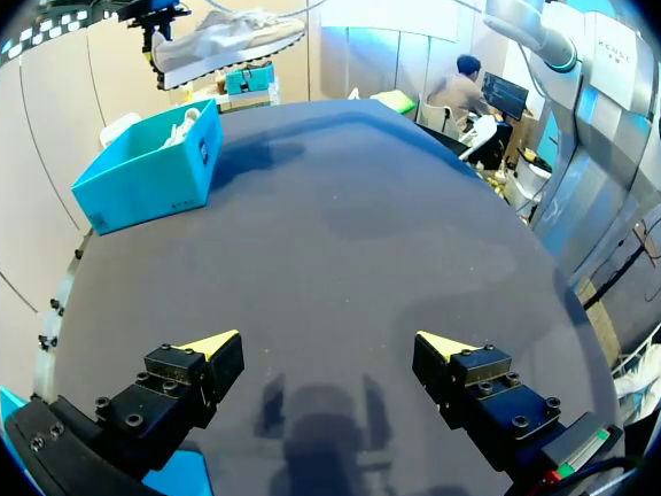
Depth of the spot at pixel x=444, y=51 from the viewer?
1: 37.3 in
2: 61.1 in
2
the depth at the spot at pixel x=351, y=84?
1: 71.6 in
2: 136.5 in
1
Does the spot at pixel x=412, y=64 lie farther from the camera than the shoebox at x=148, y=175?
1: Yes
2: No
1
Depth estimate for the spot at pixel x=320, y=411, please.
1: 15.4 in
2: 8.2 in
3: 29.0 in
2
